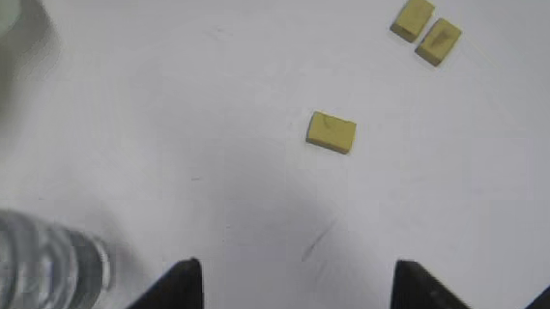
For a vector drawn from the yellow eraser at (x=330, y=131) to the bottle at (x=44, y=273) in image coordinates, does its horizontal component point right or left? Left.
Hauling the yellow eraser over to the bottle at (x=44, y=273), which side of the yellow eraser is the leading side, left or right? Left.
Calling sorted(objects, key=lambda o: o.y) on pixel coordinates with y pointing down, which is last, the yellow eraser or the bottle at (x=44, y=273)? The bottle.
